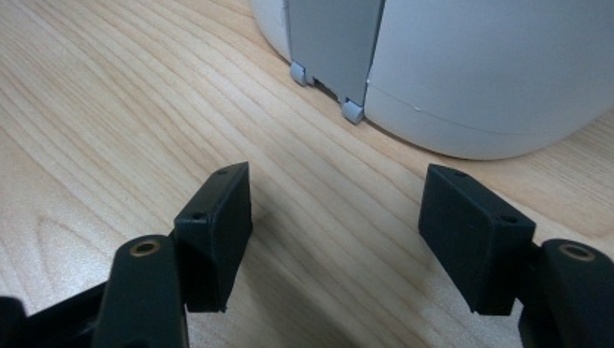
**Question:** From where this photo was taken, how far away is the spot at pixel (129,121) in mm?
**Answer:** 131 millimetres

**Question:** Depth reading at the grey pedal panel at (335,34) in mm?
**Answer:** 103 millimetres

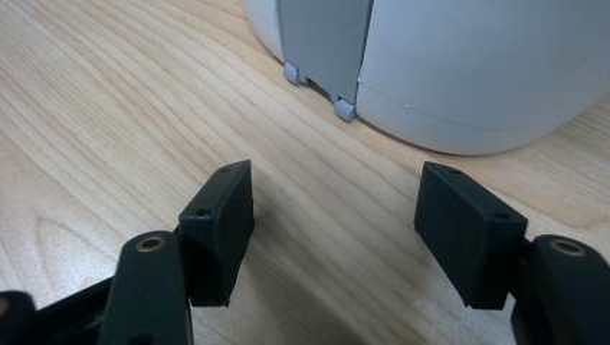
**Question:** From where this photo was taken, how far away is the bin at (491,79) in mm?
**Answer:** 83 millimetres

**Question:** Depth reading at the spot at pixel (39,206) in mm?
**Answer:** 112 millimetres

